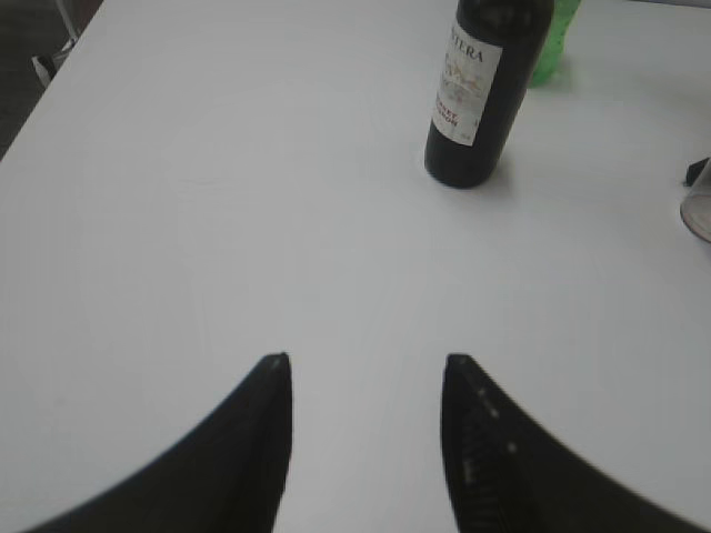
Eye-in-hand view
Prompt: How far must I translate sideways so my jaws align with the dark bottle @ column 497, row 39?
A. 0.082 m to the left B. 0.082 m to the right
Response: B. 0.082 m to the right

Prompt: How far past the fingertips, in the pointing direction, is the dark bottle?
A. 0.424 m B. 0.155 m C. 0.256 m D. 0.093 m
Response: C. 0.256 m

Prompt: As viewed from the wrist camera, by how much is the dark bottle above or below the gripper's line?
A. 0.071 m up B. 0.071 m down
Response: A. 0.071 m up

